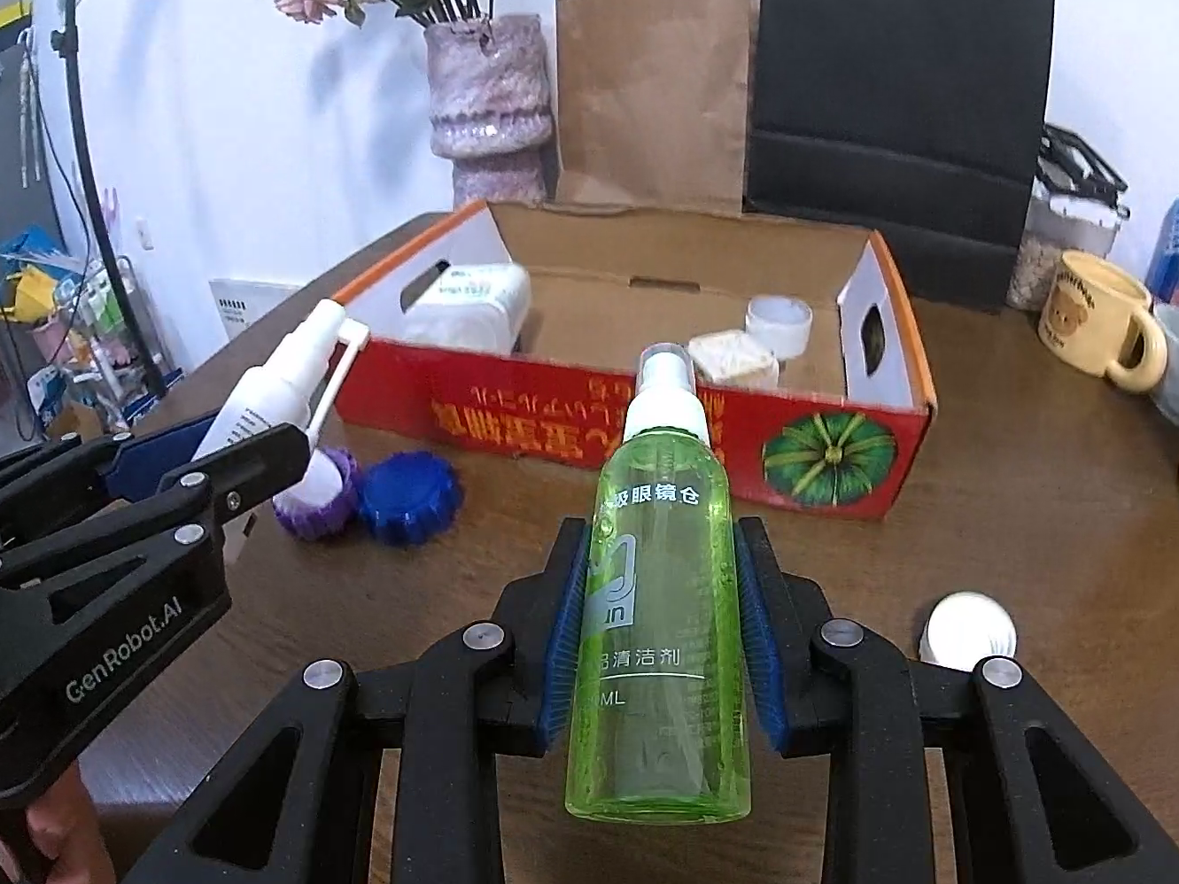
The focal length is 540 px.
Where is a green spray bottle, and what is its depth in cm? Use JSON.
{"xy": [657, 710], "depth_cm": 7.6}
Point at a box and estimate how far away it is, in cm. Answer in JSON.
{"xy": [623, 283], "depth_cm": 44.2}
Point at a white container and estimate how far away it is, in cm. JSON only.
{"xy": [475, 306], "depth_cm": 28.9}
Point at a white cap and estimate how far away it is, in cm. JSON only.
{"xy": [967, 626], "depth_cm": 17.5}
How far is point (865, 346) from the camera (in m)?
0.318
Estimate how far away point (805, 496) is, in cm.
24.2
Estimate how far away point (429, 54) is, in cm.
43.2
